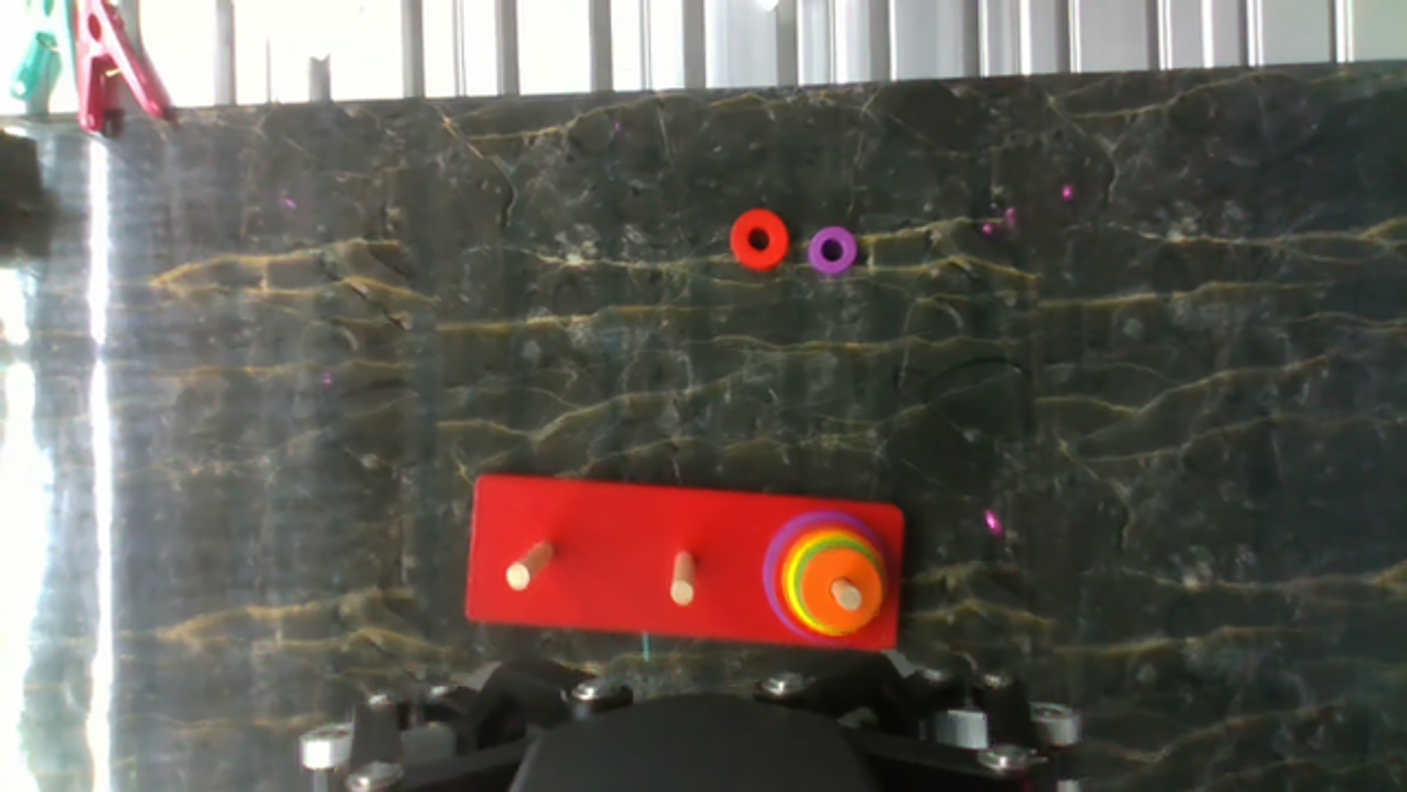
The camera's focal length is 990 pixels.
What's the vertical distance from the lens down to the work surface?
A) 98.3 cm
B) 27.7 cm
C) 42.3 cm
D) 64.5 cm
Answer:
C) 42.3 cm
